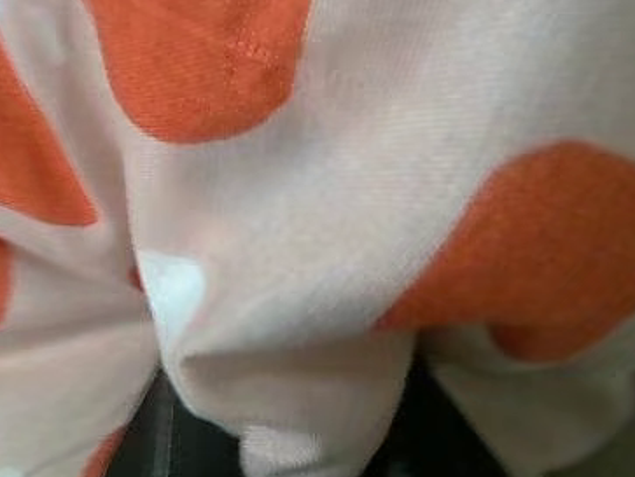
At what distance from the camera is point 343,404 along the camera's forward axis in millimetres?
67

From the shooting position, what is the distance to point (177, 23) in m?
0.059

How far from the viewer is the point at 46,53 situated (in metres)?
0.078

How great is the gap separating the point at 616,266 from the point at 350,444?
0.093 ft

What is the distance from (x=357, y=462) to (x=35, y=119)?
2.15 inches

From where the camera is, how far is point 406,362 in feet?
0.234

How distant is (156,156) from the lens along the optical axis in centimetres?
6.3

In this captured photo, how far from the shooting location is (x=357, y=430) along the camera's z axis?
6.8cm

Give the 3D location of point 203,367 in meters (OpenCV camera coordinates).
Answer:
(-0.010, 0.012, 0.064)

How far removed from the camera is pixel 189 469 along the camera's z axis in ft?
0.218

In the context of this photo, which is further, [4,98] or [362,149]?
[4,98]

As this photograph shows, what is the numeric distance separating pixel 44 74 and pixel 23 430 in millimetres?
50

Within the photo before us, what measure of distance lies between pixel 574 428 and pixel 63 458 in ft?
0.222

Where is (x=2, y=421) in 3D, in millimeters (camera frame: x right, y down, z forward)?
(-44, 26, 95)

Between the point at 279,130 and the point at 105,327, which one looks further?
the point at 105,327

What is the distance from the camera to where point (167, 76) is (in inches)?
2.36

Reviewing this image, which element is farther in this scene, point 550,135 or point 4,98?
point 4,98

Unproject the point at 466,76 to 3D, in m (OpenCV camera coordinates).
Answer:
(0.011, -0.013, 0.057)

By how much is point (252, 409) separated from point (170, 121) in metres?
0.027

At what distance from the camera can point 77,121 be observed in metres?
0.080

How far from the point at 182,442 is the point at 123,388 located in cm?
2.9
